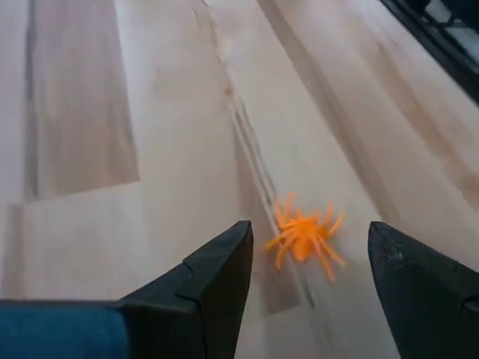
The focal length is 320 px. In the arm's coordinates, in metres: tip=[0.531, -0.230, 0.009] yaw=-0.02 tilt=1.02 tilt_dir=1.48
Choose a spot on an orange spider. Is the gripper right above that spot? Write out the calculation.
Orange spider: at (305, 234)
Spot straight below the gripper: (307, 255)
Error right in the picture ~ 0.000 m
Error up in the picture ~ 0.008 m
Picture right, in the arm's axes = (cos(yaw), sin(yaw)) = (cos(-0.02), sin(-0.02)) = (1.000, -0.020)
Picture up, in the arm's axes = (-sin(yaw), cos(yaw)) = (0.020, 1.000)
Move = error right * picture right + error up * picture up = 0.000 * (1.000, -0.020) + 0.008 * (0.020, 1.000) = (0.000, 0.008) m
Target = tip + move = (0.531, -0.230) + (0.000, 0.008) = (0.531, -0.222) m
Length of the move = sqrt(0.000**2 + 0.008**2) = 0.008 m
Lined up (within 0.02 m)? 0.008 < 0.02, so yes
